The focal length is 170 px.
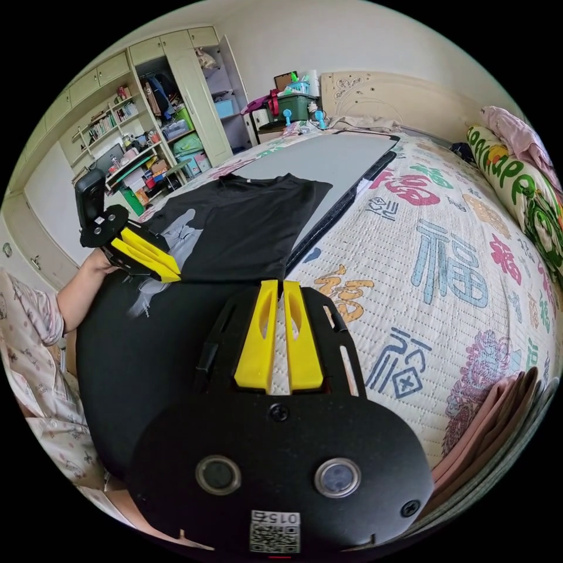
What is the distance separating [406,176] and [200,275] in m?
0.61

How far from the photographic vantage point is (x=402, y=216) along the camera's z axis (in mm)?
257

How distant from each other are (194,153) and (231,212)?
2.81 m

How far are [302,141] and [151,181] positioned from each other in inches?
103.38

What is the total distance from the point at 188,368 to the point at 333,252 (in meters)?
0.26

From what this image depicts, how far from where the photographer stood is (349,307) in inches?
7.55

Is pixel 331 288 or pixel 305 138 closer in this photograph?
pixel 331 288

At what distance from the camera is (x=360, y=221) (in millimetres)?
265

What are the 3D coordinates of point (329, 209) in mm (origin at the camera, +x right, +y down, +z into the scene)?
(91, -138, 279)

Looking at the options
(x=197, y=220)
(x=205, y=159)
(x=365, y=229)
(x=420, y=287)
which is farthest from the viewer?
(x=205, y=159)

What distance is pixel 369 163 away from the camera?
1.289ft

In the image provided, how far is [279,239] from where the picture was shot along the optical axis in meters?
0.25

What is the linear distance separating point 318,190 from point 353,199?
0.08m

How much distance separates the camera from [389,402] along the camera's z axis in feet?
0.41

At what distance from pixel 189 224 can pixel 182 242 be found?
67 millimetres

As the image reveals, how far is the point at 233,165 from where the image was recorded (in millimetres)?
738

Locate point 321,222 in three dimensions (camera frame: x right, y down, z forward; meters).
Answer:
(0.071, -0.107, 0.268)

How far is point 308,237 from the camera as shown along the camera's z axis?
0.26m

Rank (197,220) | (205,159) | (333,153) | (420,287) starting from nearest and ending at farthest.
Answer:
(420,287) < (197,220) < (333,153) < (205,159)

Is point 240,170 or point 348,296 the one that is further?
point 240,170

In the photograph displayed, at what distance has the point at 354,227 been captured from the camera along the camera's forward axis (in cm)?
26.0

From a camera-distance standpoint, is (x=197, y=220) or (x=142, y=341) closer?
(x=142, y=341)

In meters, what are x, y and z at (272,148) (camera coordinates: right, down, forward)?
(-0.043, -0.801, 0.781)
